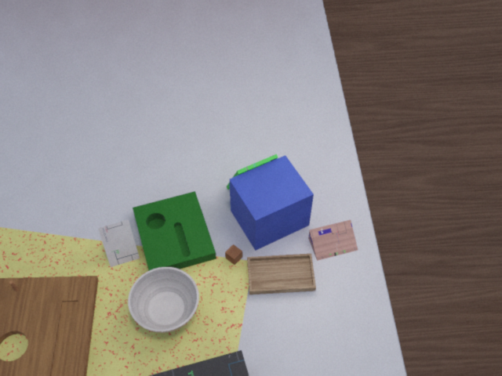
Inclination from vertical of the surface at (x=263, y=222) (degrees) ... 0
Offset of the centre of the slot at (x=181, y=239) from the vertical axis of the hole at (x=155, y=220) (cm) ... 6
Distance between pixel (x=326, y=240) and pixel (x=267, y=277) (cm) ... 11
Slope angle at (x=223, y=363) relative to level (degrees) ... 0
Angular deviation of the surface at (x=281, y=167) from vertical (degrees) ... 90
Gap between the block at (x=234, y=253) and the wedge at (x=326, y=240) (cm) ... 11
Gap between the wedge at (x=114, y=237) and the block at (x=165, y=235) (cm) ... 1
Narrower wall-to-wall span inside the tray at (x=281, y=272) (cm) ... 5
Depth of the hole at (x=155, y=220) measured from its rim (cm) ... 2
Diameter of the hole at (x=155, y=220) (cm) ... 3
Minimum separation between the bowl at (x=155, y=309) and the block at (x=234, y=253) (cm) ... 7
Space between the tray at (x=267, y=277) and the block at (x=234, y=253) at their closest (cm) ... 1
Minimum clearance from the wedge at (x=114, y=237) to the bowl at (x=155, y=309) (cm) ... 6
